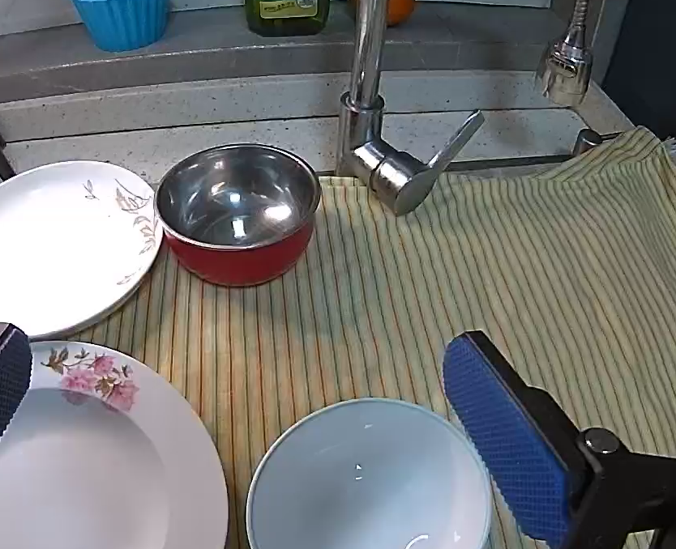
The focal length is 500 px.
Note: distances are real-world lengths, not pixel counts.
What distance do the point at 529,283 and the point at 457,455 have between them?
0.581 ft

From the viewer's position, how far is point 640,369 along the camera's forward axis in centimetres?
32.2

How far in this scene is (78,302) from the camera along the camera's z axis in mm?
317

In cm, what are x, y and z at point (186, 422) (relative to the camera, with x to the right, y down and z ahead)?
(-7.8, 8.2, 25.7)

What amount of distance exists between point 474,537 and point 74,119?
52.6 centimetres

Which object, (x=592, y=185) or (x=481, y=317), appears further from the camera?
(x=592, y=185)

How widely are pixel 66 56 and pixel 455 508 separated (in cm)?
54.2

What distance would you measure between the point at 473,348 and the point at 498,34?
547 millimetres

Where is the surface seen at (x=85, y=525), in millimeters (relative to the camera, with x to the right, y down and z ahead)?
(-124, 142, 221)

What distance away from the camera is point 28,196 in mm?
359

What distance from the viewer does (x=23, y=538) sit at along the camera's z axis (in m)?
0.21

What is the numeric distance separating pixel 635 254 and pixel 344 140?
0.28 metres

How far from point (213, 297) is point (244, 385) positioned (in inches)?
2.81

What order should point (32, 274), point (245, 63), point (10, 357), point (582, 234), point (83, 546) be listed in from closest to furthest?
1. point (10, 357)
2. point (83, 546)
3. point (32, 274)
4. point (582, 234)
5. point (245, 63)

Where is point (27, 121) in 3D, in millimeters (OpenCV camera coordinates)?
(-340, -163, 458)

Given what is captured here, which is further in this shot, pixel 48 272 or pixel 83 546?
pixel 48 272

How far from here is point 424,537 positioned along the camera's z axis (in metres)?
0.22

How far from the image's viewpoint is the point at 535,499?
79mm

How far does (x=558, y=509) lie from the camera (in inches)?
2.80

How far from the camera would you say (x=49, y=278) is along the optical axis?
32.6cm

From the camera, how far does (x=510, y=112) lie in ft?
1.87

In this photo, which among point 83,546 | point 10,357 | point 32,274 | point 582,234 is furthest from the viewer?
point 582,234

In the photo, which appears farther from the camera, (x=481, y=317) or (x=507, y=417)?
(x=481, y=317)
